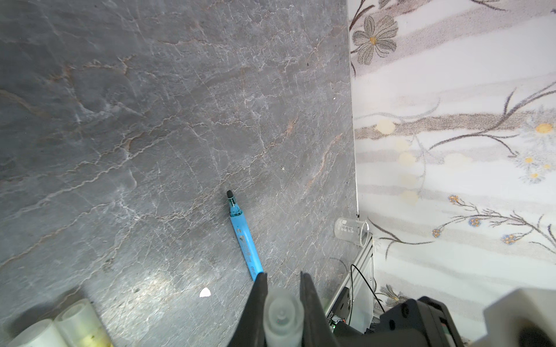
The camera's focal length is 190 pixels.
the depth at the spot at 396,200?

About 0.554 m

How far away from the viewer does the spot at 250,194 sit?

About 0.233 m

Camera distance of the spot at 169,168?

About 0.162 m

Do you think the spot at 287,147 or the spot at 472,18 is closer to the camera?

The spot at 287,147

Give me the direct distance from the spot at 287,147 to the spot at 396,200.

About 0.429 m

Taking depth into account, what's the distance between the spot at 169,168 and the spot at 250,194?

About 0.094 m

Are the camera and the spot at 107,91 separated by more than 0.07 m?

Yes

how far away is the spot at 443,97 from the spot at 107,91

About 0.569 m

